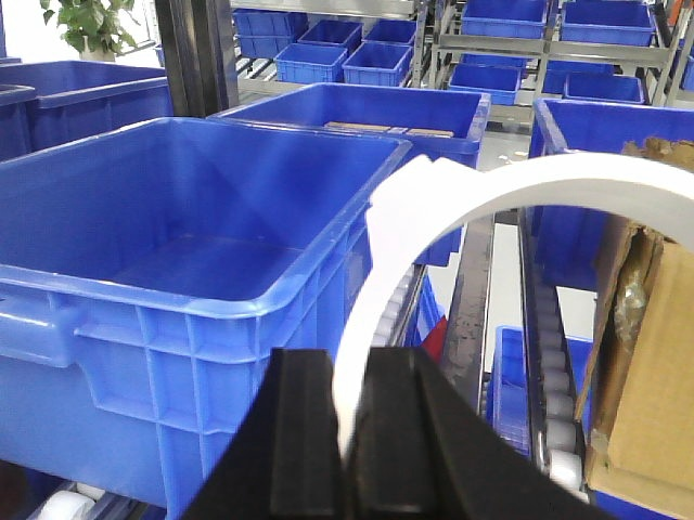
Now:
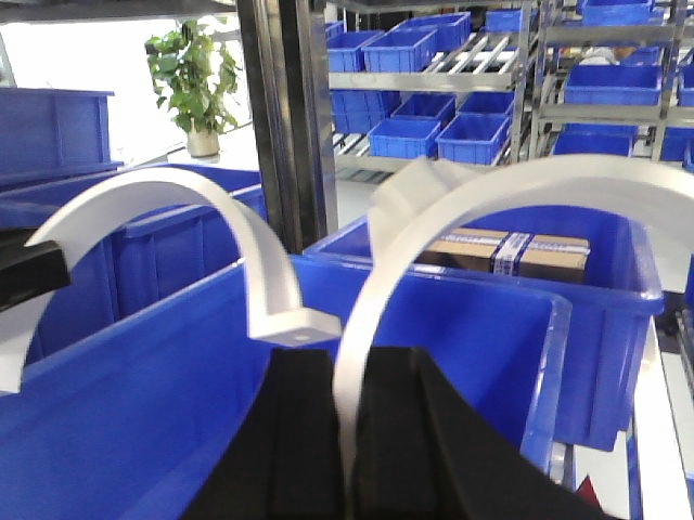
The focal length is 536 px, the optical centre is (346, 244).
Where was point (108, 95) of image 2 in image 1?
out of view
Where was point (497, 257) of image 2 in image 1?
hidden
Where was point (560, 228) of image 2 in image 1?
[432, 122]
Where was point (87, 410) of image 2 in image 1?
[28, 211]
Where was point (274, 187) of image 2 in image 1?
[179, 79]
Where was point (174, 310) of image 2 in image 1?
[94, 147]
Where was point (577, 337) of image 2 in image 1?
hidden
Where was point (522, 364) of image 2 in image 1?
hidden
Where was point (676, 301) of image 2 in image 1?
hidden
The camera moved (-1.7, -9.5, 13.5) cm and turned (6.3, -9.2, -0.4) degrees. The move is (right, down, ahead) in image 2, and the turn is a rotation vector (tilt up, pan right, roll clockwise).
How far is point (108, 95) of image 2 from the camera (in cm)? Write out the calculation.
Same point in image 1: out of view, so can't triangulate
Depth by eye: about 116.7 cm
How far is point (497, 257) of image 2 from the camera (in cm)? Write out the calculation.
Same point in image 1: hidden, so can't triangulate
Depth by eye: about 80.9 cm
